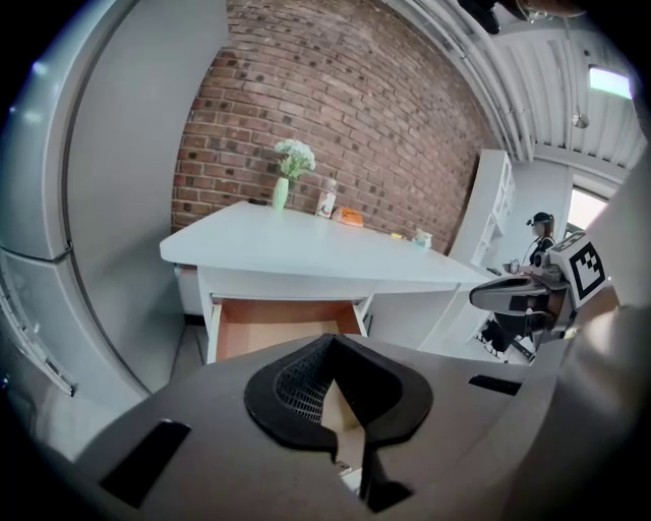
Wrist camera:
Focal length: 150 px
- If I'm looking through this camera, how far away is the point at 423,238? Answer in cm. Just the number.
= 94.5
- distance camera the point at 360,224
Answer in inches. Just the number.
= 30.4
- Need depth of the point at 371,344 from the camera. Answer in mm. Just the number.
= 84
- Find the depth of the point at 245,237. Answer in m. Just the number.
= 0.209
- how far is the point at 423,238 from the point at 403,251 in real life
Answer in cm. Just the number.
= 60.6
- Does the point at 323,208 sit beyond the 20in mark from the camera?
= yes
